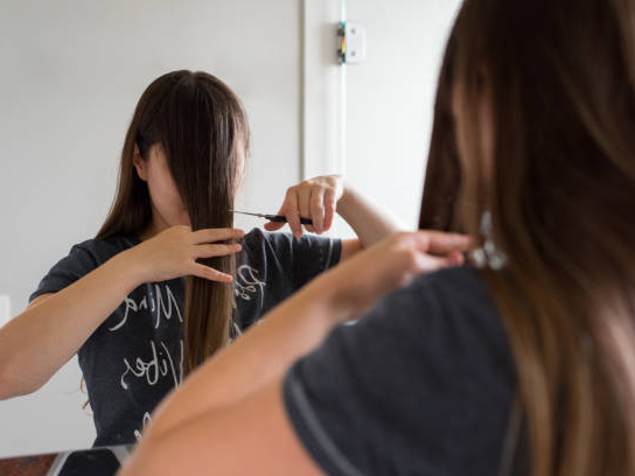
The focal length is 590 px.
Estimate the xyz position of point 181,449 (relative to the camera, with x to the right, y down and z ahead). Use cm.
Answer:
(-6, 10, 27)

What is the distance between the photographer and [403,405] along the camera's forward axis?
0.79ft

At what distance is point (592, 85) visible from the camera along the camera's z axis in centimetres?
28

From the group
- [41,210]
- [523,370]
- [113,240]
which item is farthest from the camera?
[41,210]

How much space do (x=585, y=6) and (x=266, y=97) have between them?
83cm

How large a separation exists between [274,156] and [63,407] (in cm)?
55

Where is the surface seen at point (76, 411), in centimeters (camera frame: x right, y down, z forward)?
(-37, 26, 90)

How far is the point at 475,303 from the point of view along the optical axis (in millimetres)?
254

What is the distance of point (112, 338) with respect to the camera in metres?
0.71

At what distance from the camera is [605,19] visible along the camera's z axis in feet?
0.92

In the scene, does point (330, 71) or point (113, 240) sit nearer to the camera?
point (113, 240)

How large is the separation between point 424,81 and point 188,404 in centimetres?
102

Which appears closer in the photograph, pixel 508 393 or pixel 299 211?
pixel 508 393

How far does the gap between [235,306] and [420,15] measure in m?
0.75

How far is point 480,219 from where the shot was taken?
1.08 feet

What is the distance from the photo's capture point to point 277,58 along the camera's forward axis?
3.53ft

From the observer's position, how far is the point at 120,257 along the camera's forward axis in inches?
25.2

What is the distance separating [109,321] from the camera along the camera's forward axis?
0.71m

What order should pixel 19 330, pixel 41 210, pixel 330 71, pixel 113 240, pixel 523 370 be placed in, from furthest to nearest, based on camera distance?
pixel 330 71 → pixel 41 210 → pixel 113 240 → pixel 19 330 → pixel 523 370

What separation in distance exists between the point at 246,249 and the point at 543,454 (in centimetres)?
59

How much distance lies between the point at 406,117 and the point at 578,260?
953 mm

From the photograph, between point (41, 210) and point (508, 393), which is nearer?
point (508, 393)

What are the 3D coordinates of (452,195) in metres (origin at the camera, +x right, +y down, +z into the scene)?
(0.10, -0.03, 0.46)
